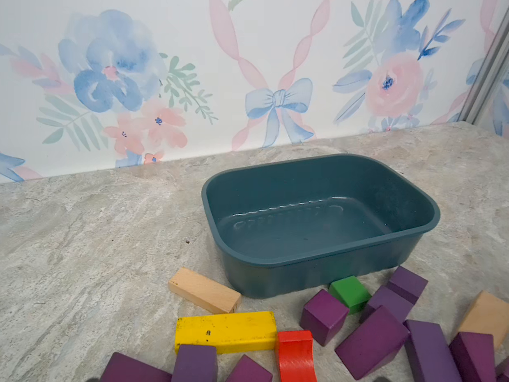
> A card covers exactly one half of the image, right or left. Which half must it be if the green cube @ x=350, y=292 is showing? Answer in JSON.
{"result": "left"}
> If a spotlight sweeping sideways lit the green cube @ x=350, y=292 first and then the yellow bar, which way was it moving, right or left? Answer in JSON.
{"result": "left"}
